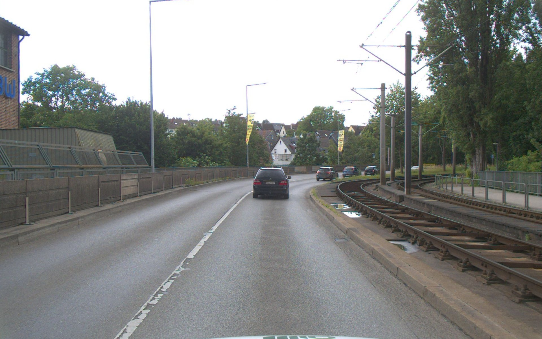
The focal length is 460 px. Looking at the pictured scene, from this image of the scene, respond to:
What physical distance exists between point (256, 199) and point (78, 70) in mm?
34585

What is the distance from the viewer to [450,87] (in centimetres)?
4100

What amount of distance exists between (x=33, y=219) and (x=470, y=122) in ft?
128

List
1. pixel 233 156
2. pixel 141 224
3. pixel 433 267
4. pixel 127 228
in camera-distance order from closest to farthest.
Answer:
pixel 433 267 < pixel 127 228 < pixel 141 224 < pixel 233 156

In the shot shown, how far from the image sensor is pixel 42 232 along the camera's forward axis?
933 centimetres

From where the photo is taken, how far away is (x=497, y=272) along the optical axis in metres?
5.76

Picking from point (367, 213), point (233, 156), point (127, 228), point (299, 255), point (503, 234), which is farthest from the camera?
point (233, 156)

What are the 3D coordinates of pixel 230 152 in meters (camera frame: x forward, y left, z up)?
(60.90, 6.02, 1.81)

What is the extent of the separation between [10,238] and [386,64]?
16.4m

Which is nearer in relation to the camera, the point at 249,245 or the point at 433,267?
the point at 433,267

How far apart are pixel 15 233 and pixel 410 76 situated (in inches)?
659

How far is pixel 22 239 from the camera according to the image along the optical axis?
8.49 m

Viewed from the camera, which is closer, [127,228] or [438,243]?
[438,243]

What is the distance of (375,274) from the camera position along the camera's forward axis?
669cm

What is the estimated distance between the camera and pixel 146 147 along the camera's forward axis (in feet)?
156

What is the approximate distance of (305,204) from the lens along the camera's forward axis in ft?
63.4

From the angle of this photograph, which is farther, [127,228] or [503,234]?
[127,228]

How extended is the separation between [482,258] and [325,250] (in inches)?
107

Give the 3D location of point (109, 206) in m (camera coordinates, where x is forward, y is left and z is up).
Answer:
(14.14, 5.16, -1.19)

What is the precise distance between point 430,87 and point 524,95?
369 inches

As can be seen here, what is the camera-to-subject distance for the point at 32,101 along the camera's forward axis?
46902 mm

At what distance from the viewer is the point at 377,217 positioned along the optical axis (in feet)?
41.0

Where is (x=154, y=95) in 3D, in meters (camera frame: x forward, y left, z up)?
(26.31, 7.00, 3.90)
